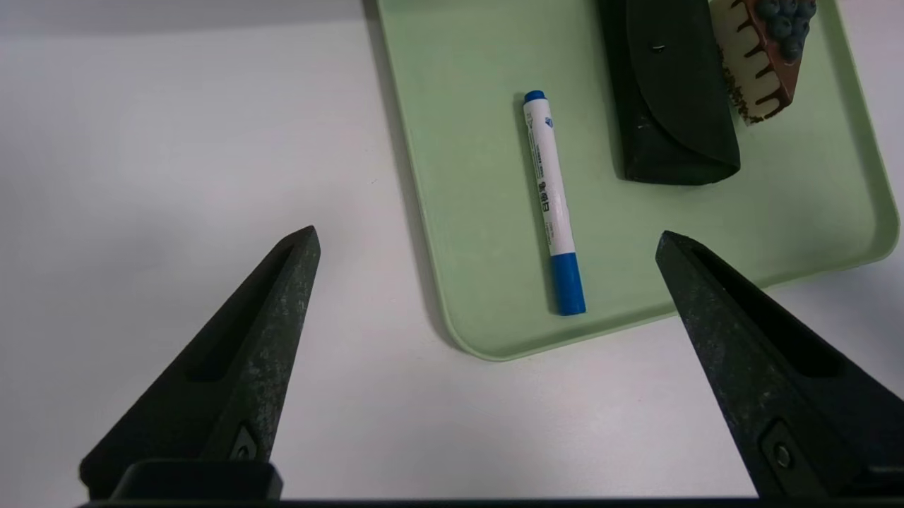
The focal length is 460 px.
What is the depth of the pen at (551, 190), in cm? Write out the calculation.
True span ≈ 14.3 cm
Edges: (534, 90), (572, 314)
Span in the image = √((572 − 534)² + (314 − 90)²) = 227 px
Distance from the camera = focal length × true span / span in the image = 460 × 14.3 / 227 = 29.0 cm
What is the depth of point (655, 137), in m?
0.295
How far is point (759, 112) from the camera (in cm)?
32.4
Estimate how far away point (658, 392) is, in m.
0.301
